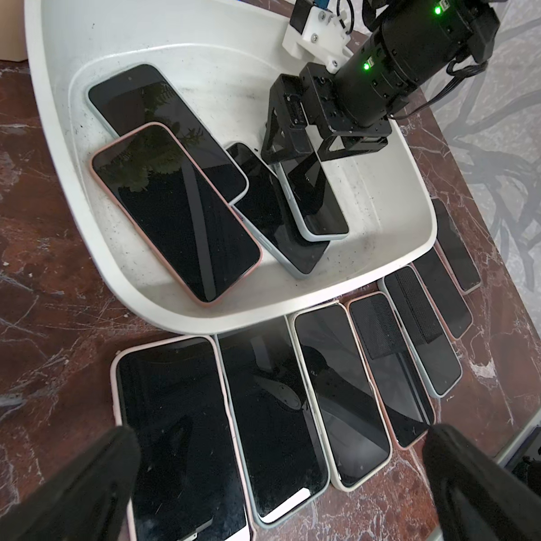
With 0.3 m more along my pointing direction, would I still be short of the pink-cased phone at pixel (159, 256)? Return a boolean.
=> False
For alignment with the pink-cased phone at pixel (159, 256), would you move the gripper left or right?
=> Left
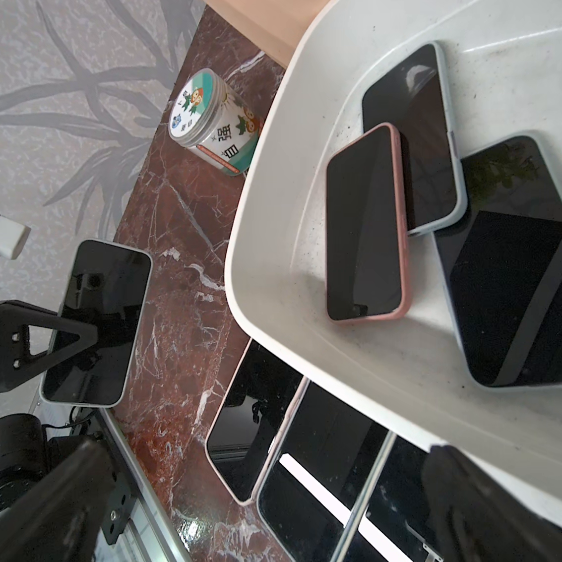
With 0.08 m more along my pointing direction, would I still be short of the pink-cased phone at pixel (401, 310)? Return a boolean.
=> True
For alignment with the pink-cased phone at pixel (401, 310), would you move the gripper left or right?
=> Right
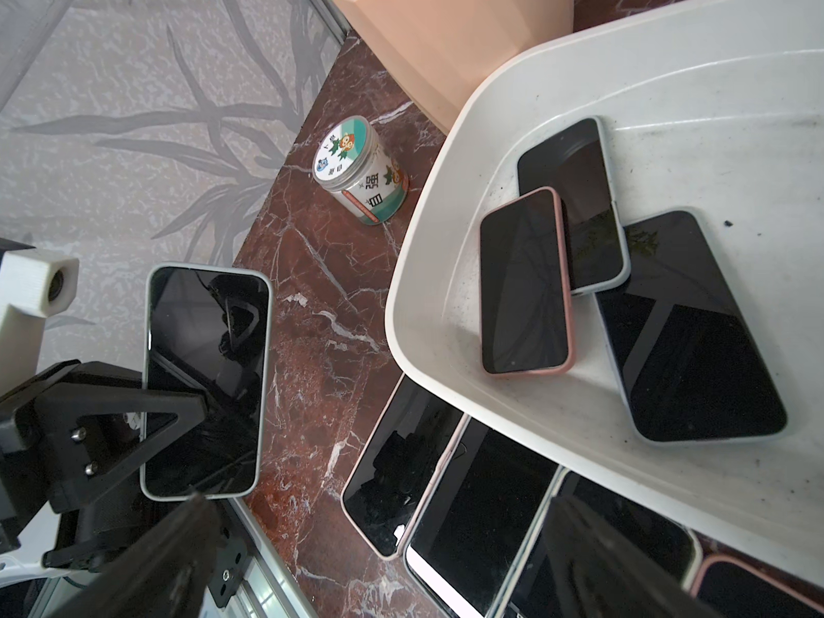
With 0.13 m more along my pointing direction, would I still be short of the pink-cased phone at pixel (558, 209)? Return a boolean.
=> True
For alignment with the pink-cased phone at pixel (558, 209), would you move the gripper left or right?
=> Right
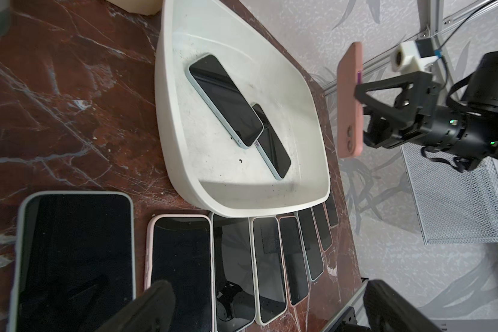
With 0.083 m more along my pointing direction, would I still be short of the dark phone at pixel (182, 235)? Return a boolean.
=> True
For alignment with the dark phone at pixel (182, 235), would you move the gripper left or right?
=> Left
